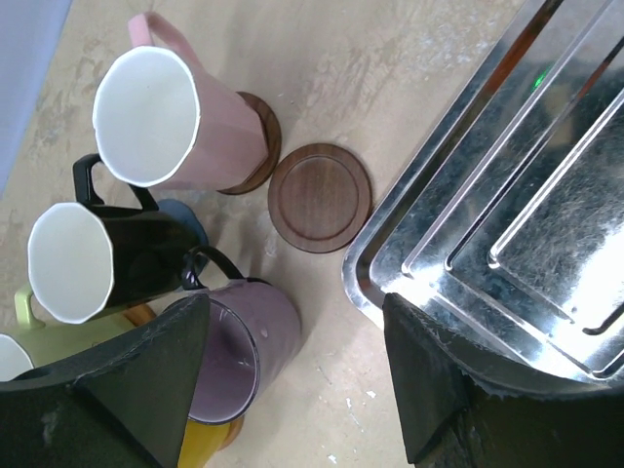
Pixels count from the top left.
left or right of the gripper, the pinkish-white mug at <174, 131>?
Should be left.
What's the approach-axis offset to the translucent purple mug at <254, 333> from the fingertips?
39 mm along the approach axis.
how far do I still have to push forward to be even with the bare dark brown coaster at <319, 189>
Around 157 mm forward.
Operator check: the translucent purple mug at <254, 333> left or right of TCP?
Left, I think.
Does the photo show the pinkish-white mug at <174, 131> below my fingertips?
No.
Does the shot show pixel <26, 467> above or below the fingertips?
Pixel <26, 467> appears below the fingertips in the shot.
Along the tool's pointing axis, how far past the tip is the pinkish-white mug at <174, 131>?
Roughly 175 mm ahead of the tips.
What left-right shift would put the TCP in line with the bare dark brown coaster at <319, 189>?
Looks like 11 mm right.
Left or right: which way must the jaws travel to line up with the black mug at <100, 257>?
Looks like left.
